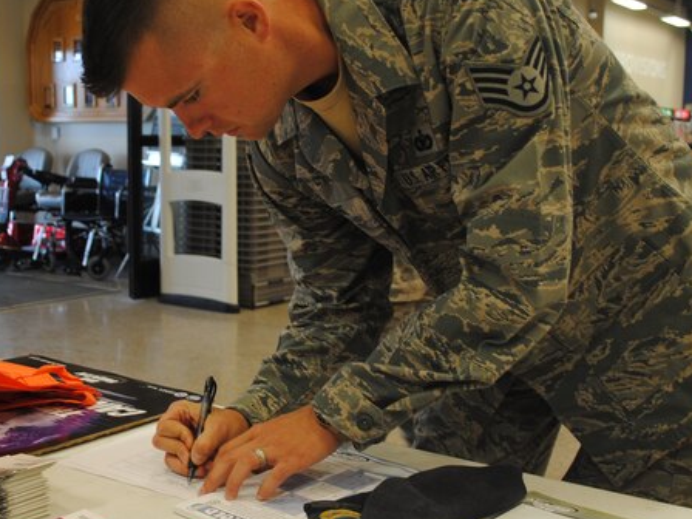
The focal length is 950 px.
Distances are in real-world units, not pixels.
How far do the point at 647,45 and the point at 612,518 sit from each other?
68.9ft

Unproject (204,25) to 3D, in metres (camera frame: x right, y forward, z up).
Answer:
(-0.16, 1.07, 0.27)

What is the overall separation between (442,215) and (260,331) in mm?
4592

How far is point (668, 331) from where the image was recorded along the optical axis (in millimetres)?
1323

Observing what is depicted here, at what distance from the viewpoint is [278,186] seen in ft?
4.58

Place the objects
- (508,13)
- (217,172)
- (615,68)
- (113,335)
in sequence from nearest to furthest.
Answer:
1. (508,13)
2. (615,68)
3. (113,335)
4. (217,172)

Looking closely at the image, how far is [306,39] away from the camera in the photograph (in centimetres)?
116

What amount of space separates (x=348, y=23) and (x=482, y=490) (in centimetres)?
58

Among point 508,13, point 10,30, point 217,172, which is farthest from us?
point 10,30

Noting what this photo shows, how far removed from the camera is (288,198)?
55.4 inches

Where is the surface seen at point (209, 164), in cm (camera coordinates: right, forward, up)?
(-97, 667, 67)

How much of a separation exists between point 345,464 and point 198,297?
539 cm

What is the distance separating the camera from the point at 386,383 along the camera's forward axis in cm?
109

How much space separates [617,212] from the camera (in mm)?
1272

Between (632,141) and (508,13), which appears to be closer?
(508,13)

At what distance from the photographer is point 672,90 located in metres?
23.0

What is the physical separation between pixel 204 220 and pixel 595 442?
5.54 m

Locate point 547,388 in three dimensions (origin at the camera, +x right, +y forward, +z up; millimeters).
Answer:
(290, 1396, -187)

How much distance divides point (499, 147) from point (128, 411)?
2.73 ft

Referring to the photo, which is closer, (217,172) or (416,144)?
(416,144)

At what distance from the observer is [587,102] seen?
1.23 metres

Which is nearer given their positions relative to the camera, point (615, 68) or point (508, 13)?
point (508, 13)

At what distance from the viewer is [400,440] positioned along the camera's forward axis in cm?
314
